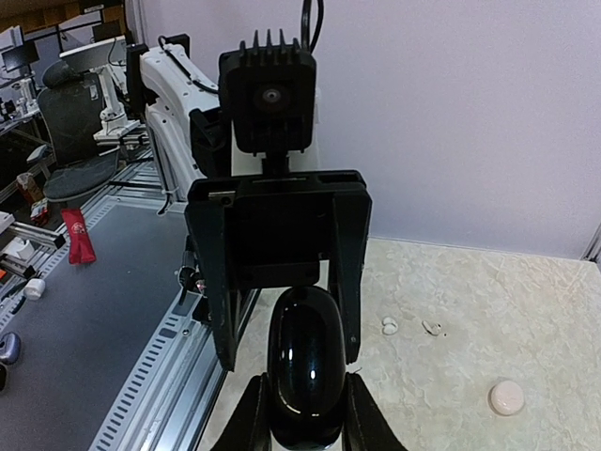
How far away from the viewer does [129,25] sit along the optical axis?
1.578 feet

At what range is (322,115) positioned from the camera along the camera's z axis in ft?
1.771

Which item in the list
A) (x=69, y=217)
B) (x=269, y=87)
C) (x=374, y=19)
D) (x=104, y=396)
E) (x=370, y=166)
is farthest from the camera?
(x=69, y=217)

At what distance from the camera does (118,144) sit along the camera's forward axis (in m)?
1.091

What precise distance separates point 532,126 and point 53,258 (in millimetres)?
1010

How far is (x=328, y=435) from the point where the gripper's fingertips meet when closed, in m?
0.021

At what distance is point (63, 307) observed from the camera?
18.47 inches

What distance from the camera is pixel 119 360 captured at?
396mm

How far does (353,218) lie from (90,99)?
2.309 metres

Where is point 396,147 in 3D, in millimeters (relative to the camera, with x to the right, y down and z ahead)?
(169, -137, 542)

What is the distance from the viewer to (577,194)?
1.599 feet

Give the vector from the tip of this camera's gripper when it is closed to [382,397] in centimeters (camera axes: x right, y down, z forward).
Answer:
(10.1, 16.7, 26.3)

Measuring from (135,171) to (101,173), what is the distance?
1027 millimetres

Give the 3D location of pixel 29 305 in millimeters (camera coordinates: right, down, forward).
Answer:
(-544, 163, 464)

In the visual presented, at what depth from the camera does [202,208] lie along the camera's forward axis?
152mm

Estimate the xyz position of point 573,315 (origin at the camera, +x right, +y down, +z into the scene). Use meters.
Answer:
(0.483, 0.162, 0.411)

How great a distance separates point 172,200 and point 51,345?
432mm

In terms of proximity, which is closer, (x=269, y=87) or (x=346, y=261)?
(x=269, y=87)

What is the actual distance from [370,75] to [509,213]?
0.389 m

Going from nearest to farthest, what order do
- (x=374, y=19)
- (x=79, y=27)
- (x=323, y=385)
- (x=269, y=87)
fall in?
(x=323, y=385)
(x=269, y=87)
(x=374, y=19)
(x=79, y=27)

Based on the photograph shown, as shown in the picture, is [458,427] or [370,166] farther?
[370,166]

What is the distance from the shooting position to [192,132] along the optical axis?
29.5cm

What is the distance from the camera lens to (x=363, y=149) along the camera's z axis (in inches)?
22.10

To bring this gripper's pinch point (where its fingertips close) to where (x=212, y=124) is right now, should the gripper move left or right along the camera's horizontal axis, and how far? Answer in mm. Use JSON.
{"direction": "left", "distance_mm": 85}

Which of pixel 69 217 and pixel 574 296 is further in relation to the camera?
pixel 69 217

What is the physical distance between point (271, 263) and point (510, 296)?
48.1 cm

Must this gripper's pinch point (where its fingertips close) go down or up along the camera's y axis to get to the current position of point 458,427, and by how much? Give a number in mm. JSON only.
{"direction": "down", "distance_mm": 199}
